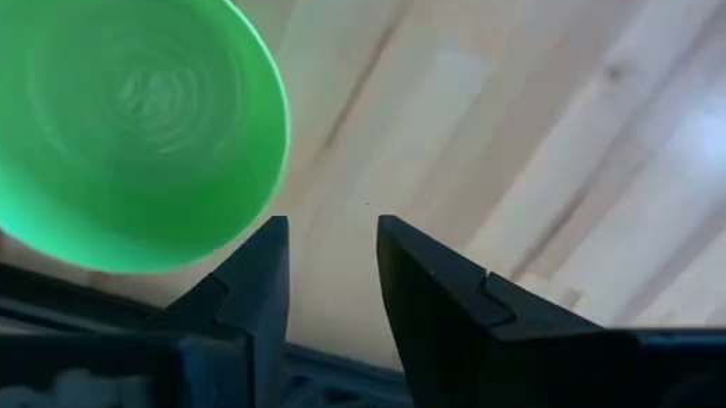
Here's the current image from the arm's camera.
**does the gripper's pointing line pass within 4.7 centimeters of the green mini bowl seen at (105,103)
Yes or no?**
No

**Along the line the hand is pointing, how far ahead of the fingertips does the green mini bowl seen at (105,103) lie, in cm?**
9 centimeters in the pointing direction.

